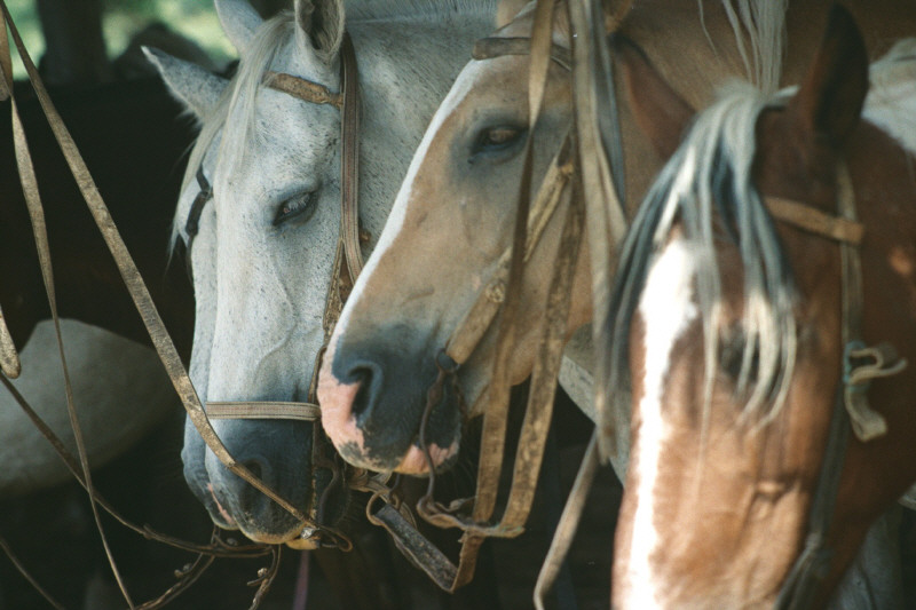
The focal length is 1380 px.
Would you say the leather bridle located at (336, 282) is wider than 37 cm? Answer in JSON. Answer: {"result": false}
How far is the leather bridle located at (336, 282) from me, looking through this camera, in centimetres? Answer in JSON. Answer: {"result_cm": 149.1}
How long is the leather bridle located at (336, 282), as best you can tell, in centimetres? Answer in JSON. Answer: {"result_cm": 56.0}
